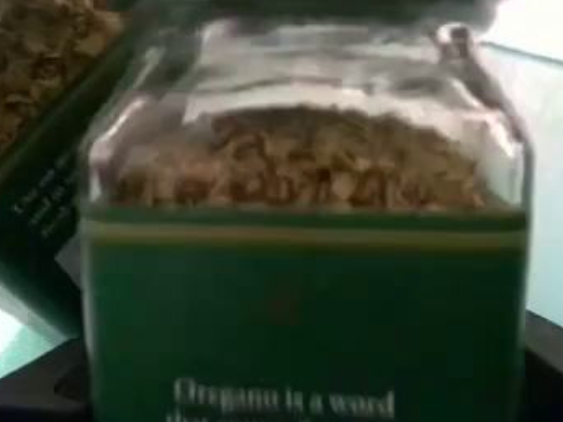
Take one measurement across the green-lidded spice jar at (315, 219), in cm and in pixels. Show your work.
Real size: about 4.8 cm
Endpoints: (82, 219), (529, 219)
Size in pixels = 529 - 82 = 447 px
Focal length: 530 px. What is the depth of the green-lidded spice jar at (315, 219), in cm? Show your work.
Distance = focal length * real size / size in pixels = 530 * 4.8 / 447 = 5.7 cm
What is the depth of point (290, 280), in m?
0.055
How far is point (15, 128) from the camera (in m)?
0.080
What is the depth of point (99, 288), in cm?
5.8
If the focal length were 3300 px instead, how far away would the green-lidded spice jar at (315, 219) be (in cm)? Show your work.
Distance = focal length * real size / size in pixels = 3300 * 4.8 / 447 = 35.4 cm
